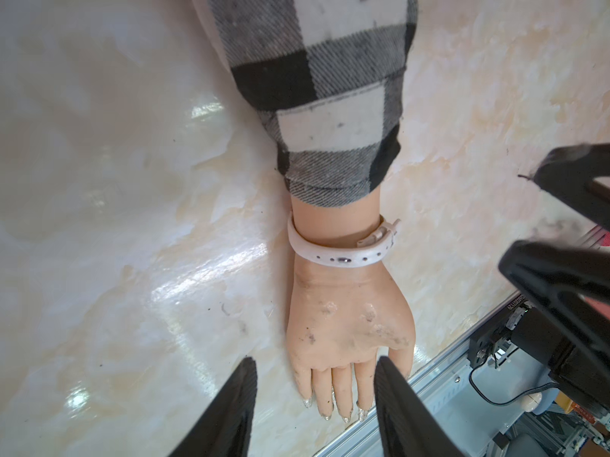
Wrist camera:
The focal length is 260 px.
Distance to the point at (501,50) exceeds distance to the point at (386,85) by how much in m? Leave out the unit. 0.098
